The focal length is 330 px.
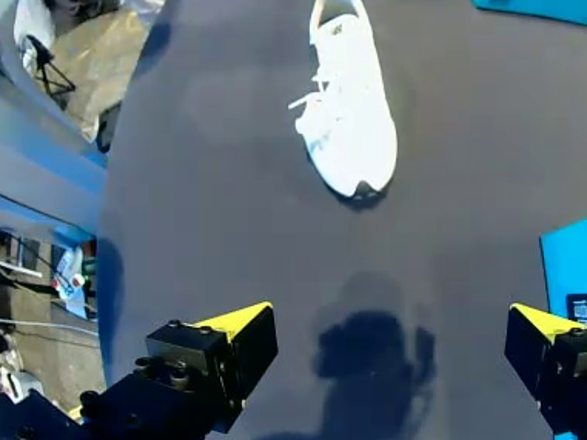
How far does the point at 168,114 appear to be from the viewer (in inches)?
18.93

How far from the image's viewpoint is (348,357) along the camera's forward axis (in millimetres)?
346

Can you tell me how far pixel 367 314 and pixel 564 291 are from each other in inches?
9.02

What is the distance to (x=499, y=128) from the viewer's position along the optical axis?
14.00 inches

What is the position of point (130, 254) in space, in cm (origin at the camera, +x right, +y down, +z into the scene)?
(-24.9, 5.4, 44.2)

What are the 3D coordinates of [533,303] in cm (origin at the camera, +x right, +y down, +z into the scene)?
(27.8, 11.1, 30.2)

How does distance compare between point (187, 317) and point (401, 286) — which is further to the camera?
point (187, 317)

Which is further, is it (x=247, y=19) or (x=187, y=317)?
(x=247, y=19)

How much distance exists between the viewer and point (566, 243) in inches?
10.06

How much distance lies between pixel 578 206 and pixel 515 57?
258 millimetres

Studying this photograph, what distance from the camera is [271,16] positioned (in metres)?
0.485

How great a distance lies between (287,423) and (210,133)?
0.397 metres

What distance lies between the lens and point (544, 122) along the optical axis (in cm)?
34.0

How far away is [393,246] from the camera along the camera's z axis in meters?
0.359

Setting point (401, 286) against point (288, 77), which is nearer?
point (401, 286)

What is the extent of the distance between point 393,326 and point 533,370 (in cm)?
28.0

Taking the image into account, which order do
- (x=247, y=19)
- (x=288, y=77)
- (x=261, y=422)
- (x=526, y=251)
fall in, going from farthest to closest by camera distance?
(x=247, y=19)
(x=288, y=77)
(x=261, y=422)
(x=526, y=251)

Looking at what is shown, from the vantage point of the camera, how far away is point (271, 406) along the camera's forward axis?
0.354m

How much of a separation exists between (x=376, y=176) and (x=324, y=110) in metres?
0.092

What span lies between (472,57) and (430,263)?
0.318 metres

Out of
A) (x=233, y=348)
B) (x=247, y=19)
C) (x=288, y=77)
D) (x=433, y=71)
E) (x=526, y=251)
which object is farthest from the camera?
(x=247, y=19)

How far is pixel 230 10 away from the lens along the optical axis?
515 millimetres

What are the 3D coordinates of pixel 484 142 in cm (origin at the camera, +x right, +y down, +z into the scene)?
(24.3, -10.1, 35.7)
